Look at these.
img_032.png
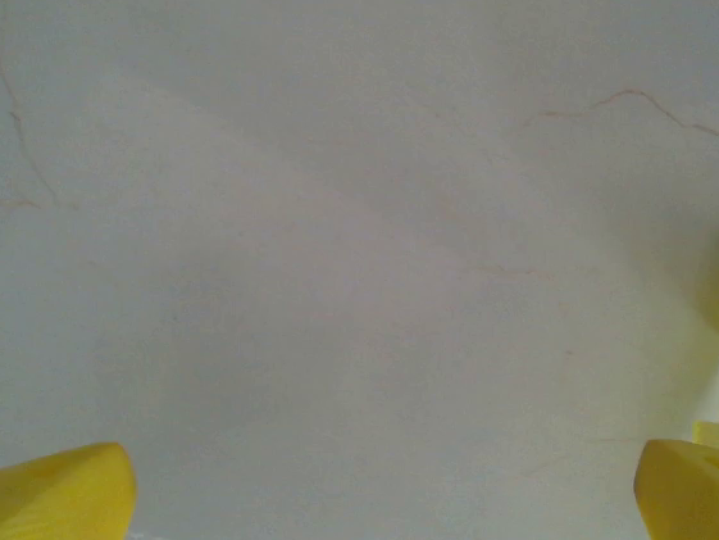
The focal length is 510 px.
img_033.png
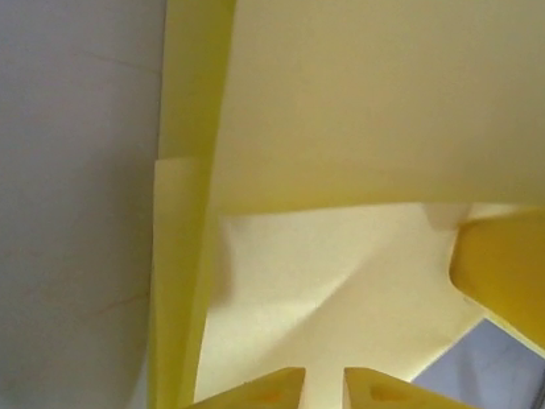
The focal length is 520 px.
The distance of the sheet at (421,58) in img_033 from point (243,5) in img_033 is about 3.7 cm.
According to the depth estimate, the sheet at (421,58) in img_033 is 9.9 cm from the camera.
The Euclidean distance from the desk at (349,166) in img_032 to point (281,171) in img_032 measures 2.6 cm.
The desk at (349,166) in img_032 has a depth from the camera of 19.6 cm.
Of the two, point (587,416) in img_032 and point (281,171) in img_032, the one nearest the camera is point (281,171) in img_032.
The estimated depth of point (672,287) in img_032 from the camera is 24.5 cm.
